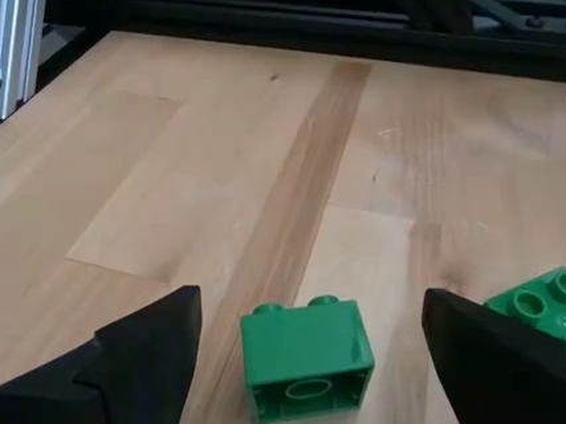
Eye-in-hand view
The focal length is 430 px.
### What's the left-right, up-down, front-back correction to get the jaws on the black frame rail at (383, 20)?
right 0.051 m, then up 0.082 m, then forward 0.186 m

